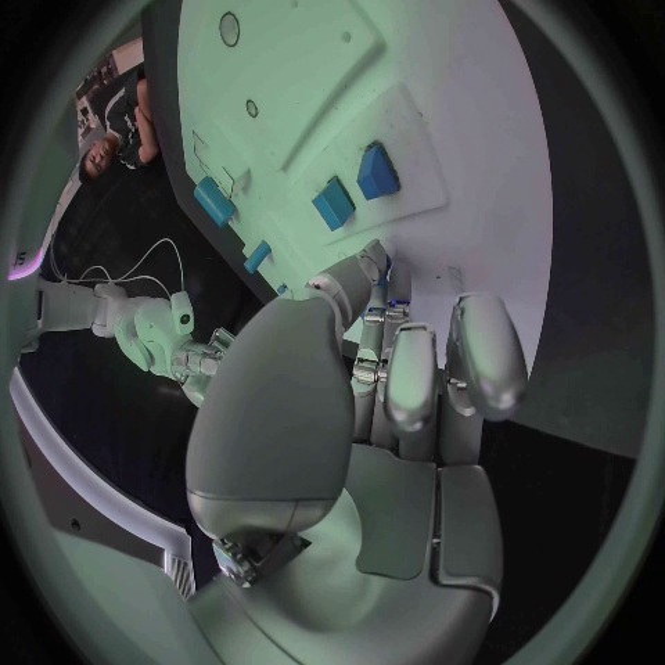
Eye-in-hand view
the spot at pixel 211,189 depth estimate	19.5 cm
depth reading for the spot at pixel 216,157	13.3 cm
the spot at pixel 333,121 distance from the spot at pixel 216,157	13.1 cm
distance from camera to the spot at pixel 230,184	15.2 cm
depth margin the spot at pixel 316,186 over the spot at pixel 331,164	2.2 cm
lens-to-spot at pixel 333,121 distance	8.3 cm
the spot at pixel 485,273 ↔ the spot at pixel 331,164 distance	11.5 cm
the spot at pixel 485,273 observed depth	9.6 cm
